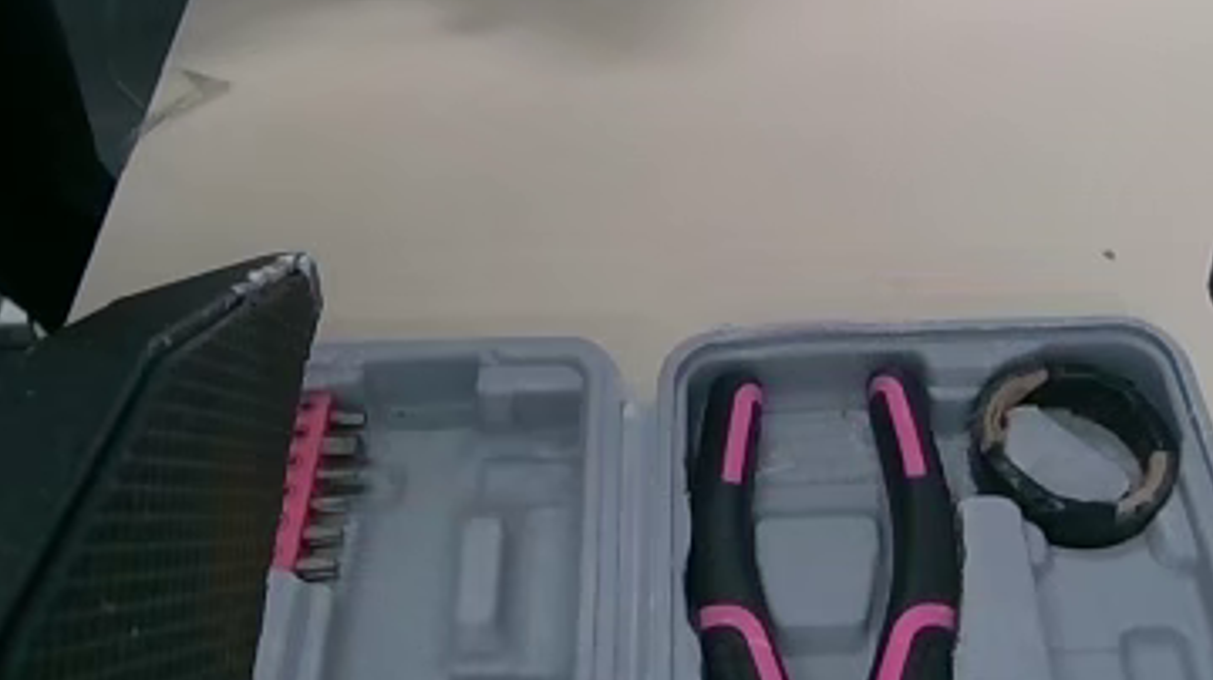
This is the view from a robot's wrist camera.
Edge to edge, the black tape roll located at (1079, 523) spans 44 millimetres.
